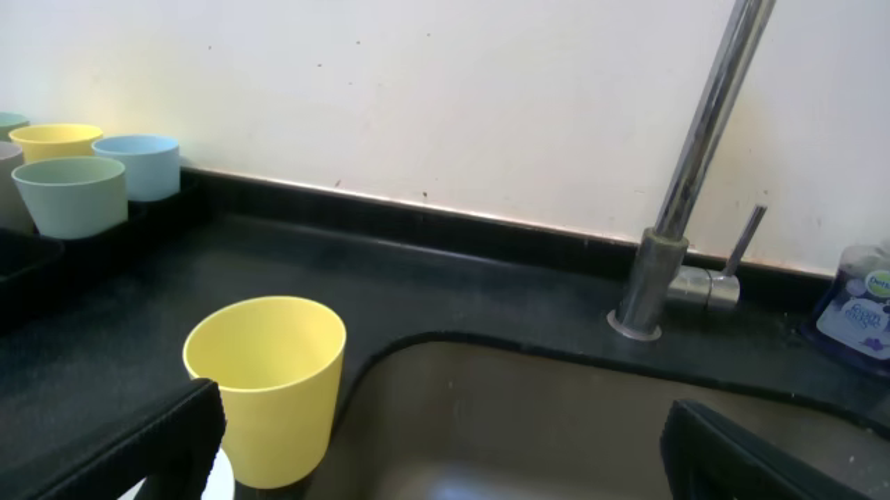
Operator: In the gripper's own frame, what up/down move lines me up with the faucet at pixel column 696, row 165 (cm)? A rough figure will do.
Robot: down: 3
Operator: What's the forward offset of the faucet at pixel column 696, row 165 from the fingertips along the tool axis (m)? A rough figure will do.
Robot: 0.28
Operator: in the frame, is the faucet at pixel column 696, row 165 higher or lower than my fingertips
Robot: higher
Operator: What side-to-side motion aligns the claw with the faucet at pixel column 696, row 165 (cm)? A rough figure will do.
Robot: right: 19
